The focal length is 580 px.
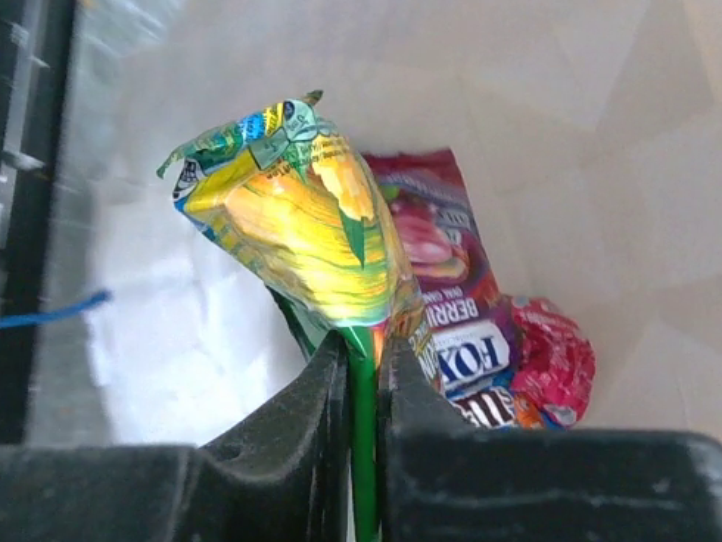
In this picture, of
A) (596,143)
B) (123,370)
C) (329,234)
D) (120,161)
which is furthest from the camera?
(596,143)

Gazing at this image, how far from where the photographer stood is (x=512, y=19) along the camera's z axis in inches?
14.22

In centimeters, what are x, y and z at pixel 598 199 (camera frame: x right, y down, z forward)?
(15.7, -4.7, 37.3)

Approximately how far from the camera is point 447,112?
38.9 cm

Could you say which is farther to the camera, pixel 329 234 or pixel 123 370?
pixel 123 370

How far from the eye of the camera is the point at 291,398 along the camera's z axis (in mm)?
99

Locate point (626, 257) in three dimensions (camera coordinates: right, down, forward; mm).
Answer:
(173, -9, 366)

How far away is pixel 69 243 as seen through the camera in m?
0.287

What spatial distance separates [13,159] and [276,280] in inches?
8.93

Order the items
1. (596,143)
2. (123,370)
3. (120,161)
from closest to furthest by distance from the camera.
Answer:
(123,370) → (120,161) → (596,143)

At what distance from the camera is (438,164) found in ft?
1.227

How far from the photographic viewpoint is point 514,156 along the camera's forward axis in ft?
1.284

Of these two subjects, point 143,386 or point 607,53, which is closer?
point 143,386

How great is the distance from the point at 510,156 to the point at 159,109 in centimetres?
22.3

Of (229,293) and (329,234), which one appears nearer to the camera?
(329,234)

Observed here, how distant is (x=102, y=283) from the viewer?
0.264 m

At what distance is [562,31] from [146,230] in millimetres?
277

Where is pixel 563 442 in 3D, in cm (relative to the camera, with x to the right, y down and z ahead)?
(1.2, 1.0, 3.3)

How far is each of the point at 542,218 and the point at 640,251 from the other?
67 millimetres

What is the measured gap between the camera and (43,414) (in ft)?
0.878

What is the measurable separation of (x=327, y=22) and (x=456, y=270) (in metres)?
0.180

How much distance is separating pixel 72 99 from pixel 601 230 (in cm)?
32.0

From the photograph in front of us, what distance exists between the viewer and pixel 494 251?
0.393m
